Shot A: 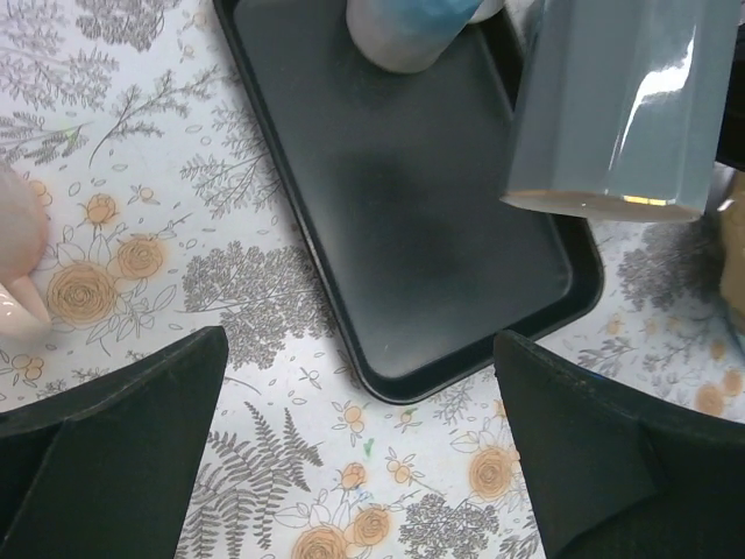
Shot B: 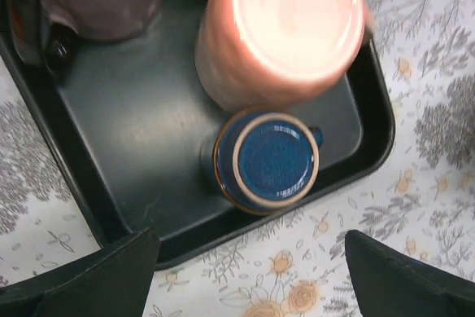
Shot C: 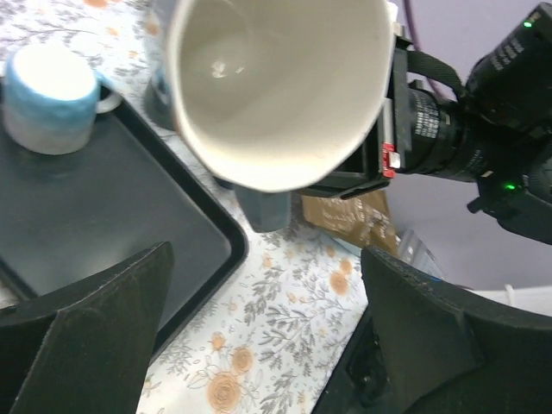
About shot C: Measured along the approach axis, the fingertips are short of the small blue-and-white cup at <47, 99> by 21 centimeters.
